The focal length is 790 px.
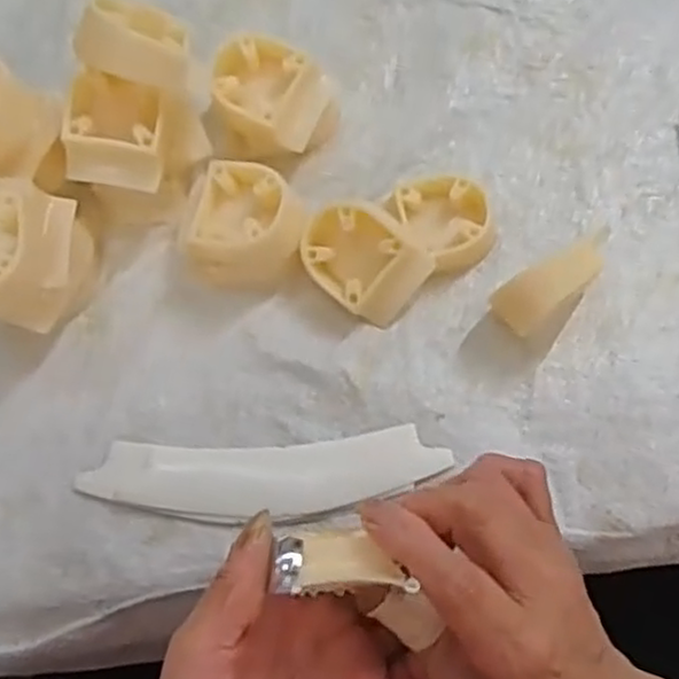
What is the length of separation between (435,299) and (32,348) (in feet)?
0.681

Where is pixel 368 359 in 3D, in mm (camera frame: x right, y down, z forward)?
(15, 11, 398)

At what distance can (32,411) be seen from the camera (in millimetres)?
402

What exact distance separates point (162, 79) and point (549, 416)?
0.247 metres

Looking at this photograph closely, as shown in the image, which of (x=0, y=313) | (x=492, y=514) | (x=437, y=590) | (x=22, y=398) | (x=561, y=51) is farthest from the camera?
(x=561, y=51)

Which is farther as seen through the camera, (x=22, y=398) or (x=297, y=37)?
(x=297, y=37)

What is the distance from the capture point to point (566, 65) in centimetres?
44.8

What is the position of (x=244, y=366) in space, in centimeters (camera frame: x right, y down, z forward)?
(-4.7, 1.4, 40.4)

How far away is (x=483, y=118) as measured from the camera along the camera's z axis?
44.3 centimetres

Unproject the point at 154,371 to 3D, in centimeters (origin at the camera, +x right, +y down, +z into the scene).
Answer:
(-9.3, 1.7, 40.7)

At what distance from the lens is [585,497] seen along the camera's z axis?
14.67 inches

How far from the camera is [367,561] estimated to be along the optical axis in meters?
0.259

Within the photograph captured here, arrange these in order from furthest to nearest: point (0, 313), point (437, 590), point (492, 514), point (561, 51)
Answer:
point (561, 51) → point (0, 313) → point (492, 514) → point (437, 590)

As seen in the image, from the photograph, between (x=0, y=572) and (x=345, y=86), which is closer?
(x=0, y=572)

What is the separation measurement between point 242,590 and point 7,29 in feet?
1.253

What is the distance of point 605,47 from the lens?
450 millimetres

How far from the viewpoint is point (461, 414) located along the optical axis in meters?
0.385

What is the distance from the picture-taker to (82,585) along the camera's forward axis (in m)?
0.372

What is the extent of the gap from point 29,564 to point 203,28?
307 millimetres

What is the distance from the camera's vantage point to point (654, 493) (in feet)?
1.217

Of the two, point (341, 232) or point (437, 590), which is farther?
point (341, 232)

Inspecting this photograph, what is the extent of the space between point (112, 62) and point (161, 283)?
4.24 inches

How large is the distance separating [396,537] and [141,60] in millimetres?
254
